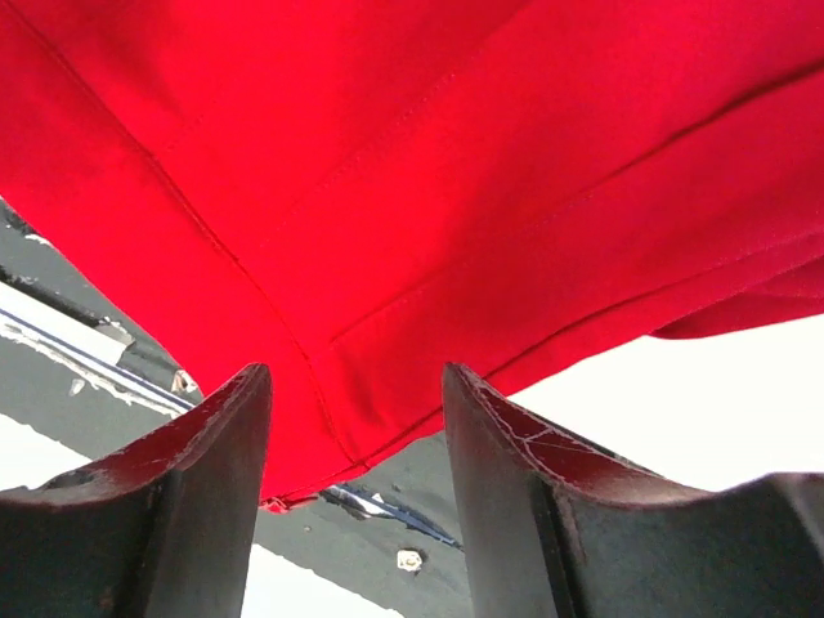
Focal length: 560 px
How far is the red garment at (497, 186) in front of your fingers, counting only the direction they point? 5.5 cm
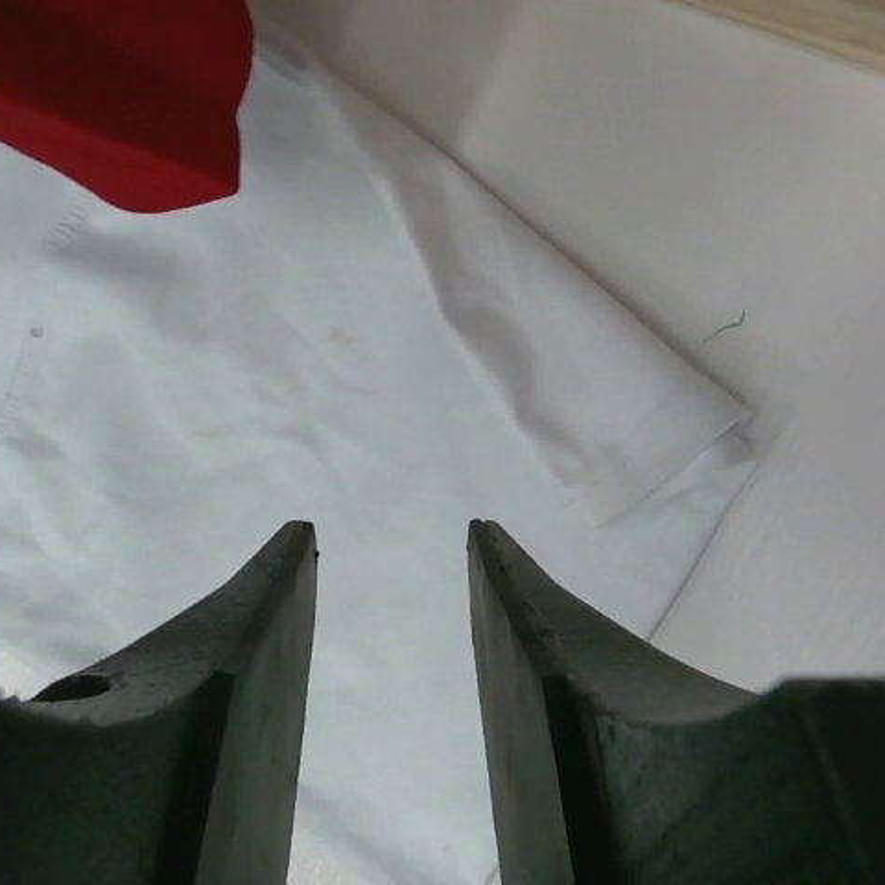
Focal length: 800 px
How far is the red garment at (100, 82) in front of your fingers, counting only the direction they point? 10.4 cm
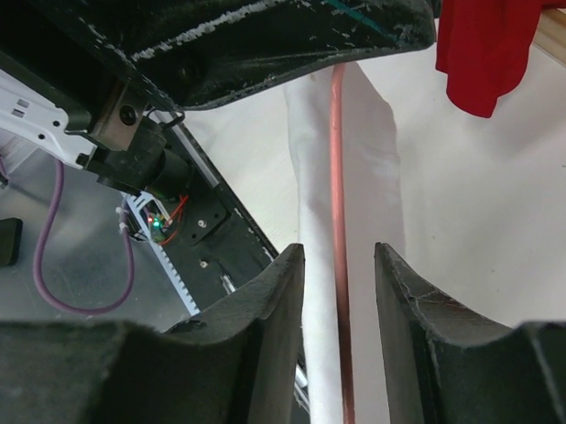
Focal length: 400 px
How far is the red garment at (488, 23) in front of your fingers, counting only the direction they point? 21.5 cm
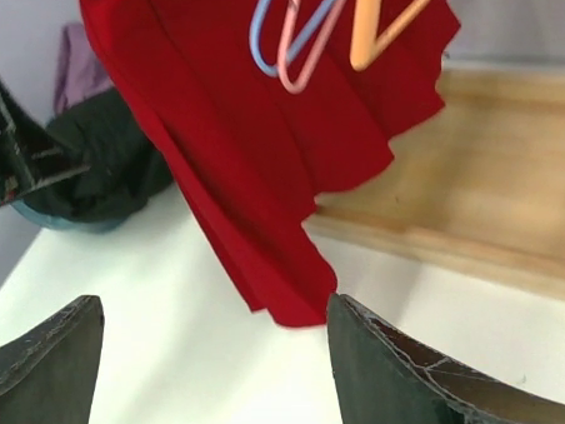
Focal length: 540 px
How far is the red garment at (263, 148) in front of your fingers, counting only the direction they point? 27.8 cm
